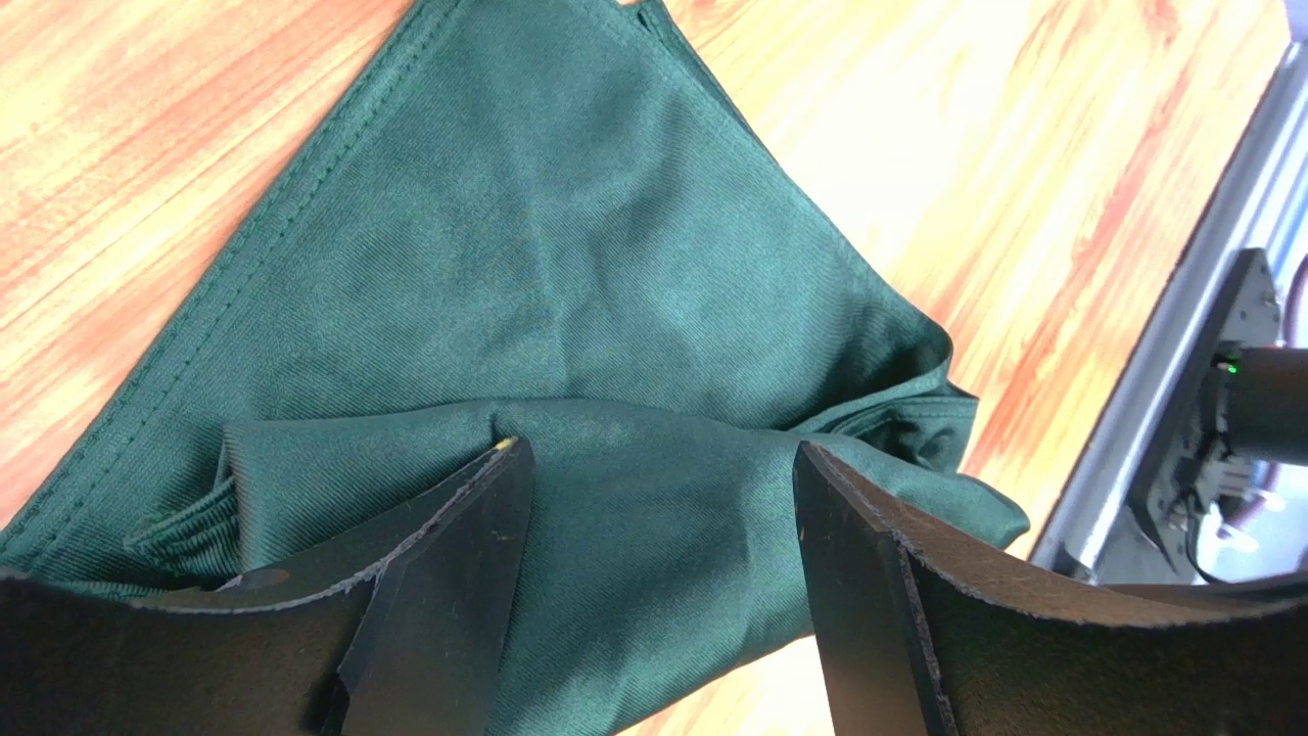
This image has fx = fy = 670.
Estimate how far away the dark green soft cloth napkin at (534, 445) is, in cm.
16.1
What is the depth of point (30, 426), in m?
0.11
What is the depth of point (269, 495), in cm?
12.3
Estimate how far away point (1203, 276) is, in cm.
37.3
